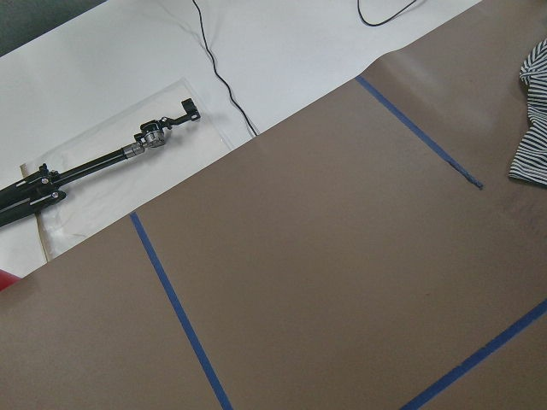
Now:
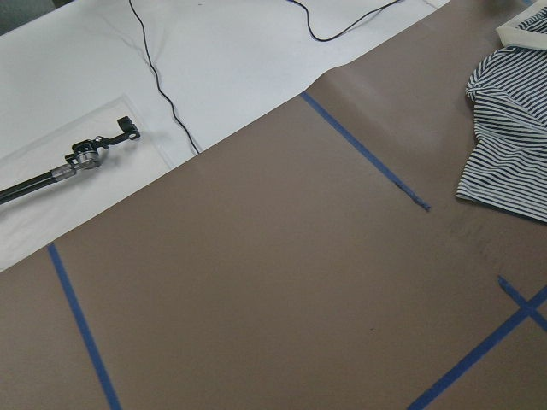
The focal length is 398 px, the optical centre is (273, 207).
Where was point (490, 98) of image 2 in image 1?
[543, 82]
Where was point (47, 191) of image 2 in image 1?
[118, 167]
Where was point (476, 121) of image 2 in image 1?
[529, 105]
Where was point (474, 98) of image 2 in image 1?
[528, 82]
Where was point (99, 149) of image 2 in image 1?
[164, 129]
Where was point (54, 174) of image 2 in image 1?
[125, 151]
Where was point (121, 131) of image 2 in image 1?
[184, 113]
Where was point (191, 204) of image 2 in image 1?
[258, 179]
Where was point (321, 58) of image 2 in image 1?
[372, 43]
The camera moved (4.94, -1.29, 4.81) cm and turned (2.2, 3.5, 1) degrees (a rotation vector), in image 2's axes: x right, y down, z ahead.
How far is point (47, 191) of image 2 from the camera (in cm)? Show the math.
Match in image 1: (118, 167)
Lens distortion: small
Without the rotation = (118, 167) rotated by (-2.2, -3.5, -1) degrees = (89, 185)
Parallax in x = 89 − 47 = 42 px
Pixels from centre = 89 − 273 = -184 px
Depth = (focal length × move right − pixels from centre × move ahead) ÷ parallax = (398 × 4.94 − (-184) × 4.81) ÷ 42 = (1966.12 − (-885.04)) ÷ 42 = 2851.16 ÷ 42 = 67.9 cm
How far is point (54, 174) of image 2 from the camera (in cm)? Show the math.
Match in image 1: (125, 151)
Lens distortion: small
Without the rotation = (125, 151) rotated by (-2.2, -3.5, -1) degrees = (97, 168)
Parallax in x = 97 − 54 = 43 px
Pixels from centre = 97 − 273 = -176 px
Depth = (focal length × move right − pixels from centre × move ahead) ÷ parallax = (398 × 4.94 − (-176) × 4.81) ÷ 43 = (1966.12 − (-846.56)) ÷ 43 = 2812.68 ÷ 43 = 65.4 cm
